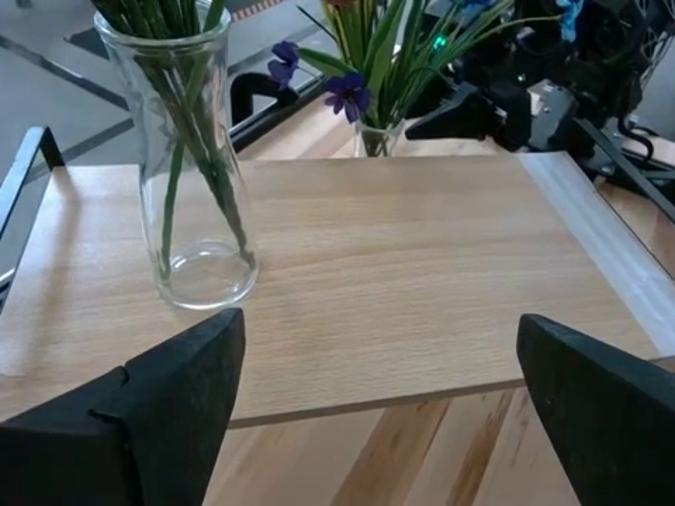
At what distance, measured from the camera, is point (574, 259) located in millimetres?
306

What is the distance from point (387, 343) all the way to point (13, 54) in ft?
9.639

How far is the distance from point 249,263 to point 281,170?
10.1 centimetres

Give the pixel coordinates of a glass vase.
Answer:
[183,184]

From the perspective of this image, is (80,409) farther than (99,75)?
No

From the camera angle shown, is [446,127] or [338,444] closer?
[338,444]

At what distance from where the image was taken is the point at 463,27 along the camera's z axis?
386 millimetres

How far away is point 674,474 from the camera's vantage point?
6.2cm

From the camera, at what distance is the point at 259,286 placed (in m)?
0.266

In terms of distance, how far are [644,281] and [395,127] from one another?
0.229m

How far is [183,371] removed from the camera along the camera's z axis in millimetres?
74

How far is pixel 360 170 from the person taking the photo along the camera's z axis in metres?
0.349

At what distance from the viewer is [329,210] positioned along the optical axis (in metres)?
0.316

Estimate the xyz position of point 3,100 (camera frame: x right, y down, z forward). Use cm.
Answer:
(-152.2, -69.6, 209.3)

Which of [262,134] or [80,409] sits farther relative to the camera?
[262,134]

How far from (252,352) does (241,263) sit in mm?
53

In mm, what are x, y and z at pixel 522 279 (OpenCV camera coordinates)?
(119, 17, 289)

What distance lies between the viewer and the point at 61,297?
0.246m
